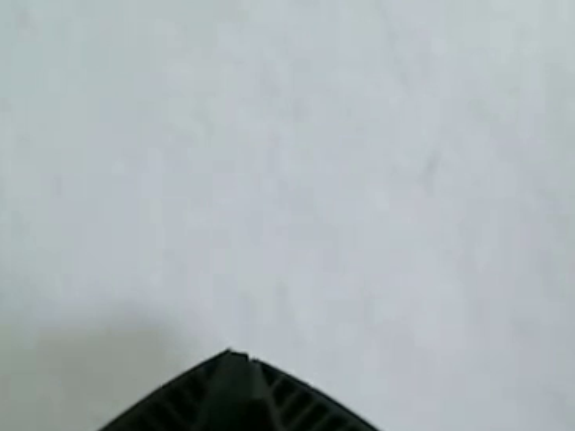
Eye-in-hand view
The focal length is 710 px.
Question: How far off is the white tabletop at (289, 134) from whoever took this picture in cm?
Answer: About 17.5 centimetres.

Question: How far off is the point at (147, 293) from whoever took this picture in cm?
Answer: About 15.8 centimetres.

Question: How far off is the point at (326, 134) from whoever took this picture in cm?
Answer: About 17.6 centimetres.

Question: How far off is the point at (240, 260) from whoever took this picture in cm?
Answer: About 16.5 centimetres.

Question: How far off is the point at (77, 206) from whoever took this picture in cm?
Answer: About 16.1 centimetres.

